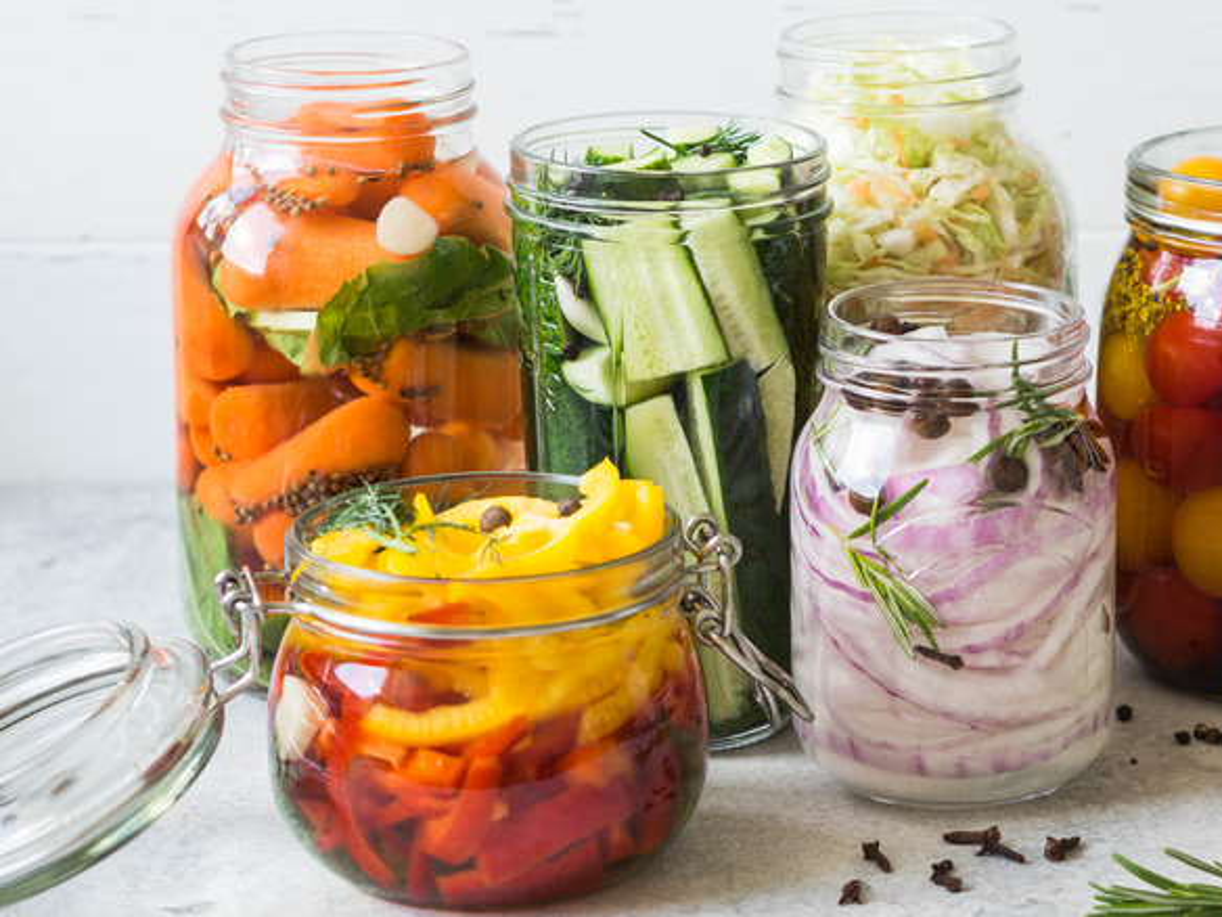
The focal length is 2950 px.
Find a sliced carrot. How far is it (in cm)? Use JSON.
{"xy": [325, 453], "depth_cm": 82.1}
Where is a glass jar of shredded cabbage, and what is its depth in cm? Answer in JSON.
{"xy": [925, 151], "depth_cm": 84.9}
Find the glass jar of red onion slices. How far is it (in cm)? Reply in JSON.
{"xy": [955, 545], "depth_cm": 75.2}
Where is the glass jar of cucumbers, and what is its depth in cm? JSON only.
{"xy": [681, 333], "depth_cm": 78.5}
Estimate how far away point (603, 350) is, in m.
0.79
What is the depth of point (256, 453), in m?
0.83
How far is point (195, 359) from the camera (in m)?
0.83
